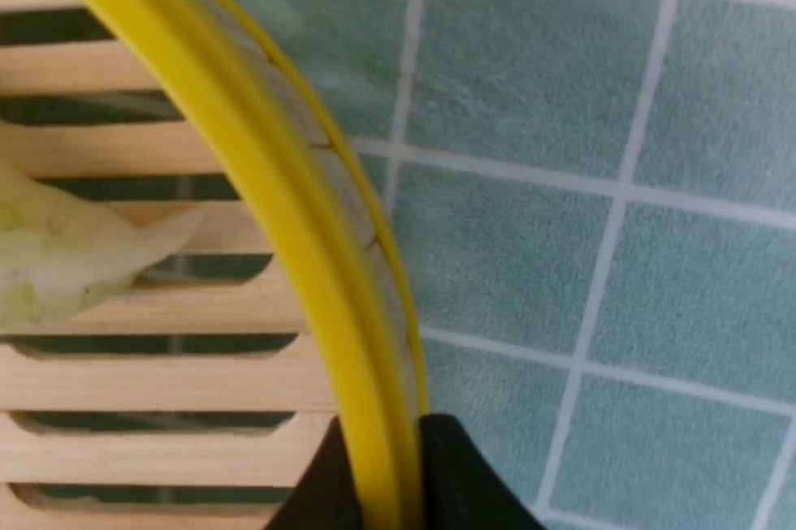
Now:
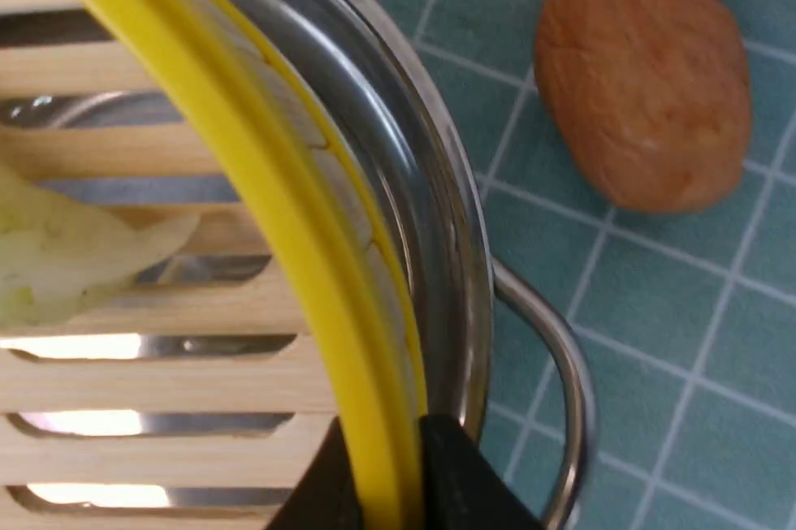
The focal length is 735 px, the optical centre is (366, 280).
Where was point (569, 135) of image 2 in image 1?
out of view
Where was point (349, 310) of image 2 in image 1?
moved
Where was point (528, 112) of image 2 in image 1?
out of view
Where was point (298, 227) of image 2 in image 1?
moved
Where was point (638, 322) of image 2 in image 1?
out of view
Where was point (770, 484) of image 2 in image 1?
out of view
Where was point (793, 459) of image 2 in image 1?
out of view
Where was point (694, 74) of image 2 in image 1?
out of view
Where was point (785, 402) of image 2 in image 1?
out of view
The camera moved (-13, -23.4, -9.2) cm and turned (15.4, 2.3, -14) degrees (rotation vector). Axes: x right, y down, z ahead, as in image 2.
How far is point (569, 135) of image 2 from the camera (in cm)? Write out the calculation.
Match in image 1: out of view, so can't triangulate
Depth ≈ 24.8 cm
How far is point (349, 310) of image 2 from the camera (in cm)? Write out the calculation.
Match in image 1: it moved, so can't triangulate
Depth ≈ 8.1 cm
